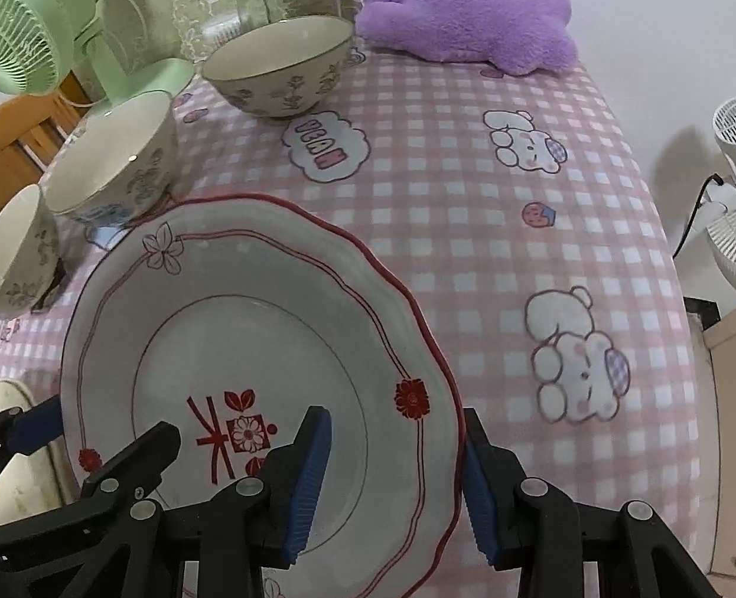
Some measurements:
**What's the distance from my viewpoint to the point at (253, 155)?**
268mm

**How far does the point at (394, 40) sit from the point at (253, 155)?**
189mm

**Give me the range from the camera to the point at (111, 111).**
229mm

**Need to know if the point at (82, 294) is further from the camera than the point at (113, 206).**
no

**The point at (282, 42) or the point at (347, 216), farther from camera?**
the point at (282, 42)

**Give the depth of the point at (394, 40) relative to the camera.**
300mm

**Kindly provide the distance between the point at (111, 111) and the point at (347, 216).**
243mm

